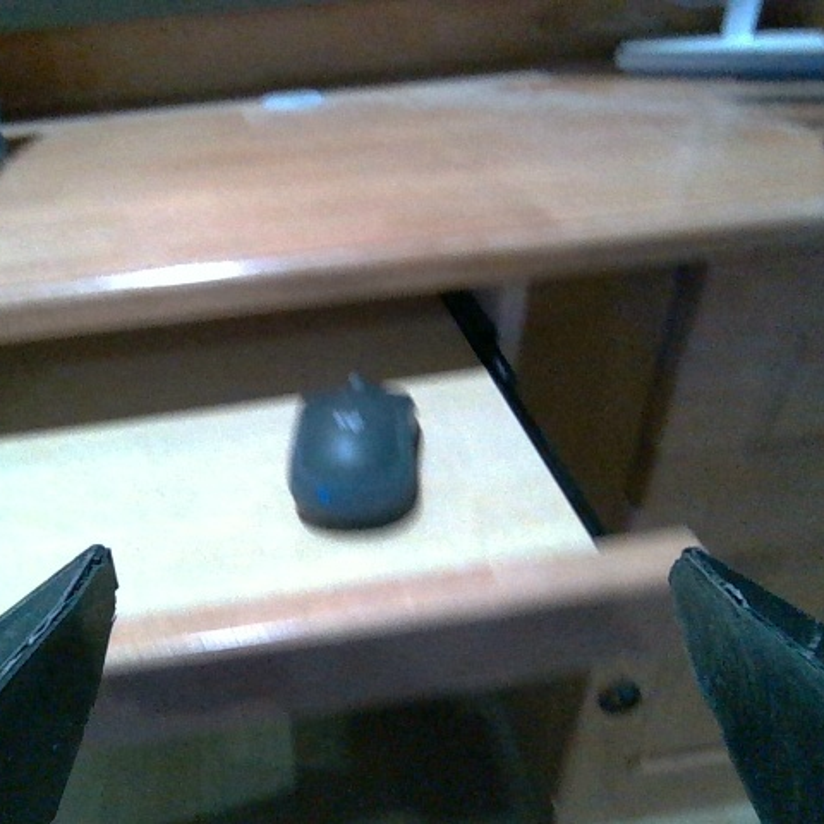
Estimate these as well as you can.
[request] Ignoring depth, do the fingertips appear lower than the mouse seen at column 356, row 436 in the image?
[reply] Yes.
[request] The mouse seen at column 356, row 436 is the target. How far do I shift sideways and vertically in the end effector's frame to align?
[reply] Move the gripper 0.2 centimeters to the right and 8.1 centimeters down.
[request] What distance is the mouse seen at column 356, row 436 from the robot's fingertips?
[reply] I estimate 18.9 centimeters.
